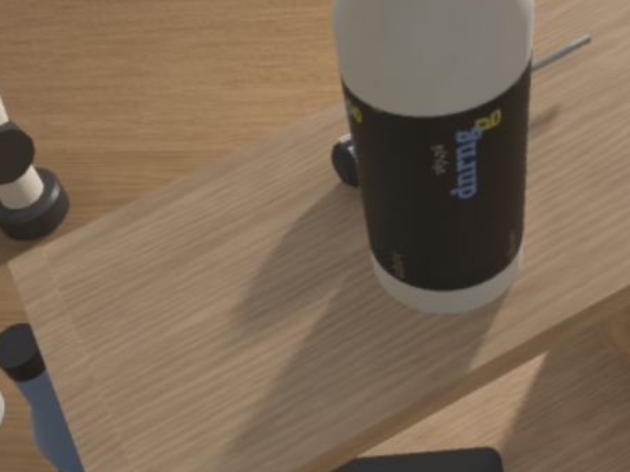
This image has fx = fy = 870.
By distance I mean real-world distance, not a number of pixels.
<question>Quick check: how far is point (612,297) from point (600,124)?</question>
<answer>3.5 inches</answer>
<question>What's the camera depth reading for point (10,114)?</question>
<answer>82.1 inches</answer>
<question>How far is point (393,155) from where the picture was taken?</question>
<answer>10.9 inches</answer>
<question>Can you tell how far point (600,124) is from the camera?</question>
<answer>15.3 inches</answer>
<question>Camera-to-point (420,446) range?</question>
<answer>25.4 inches</answer>
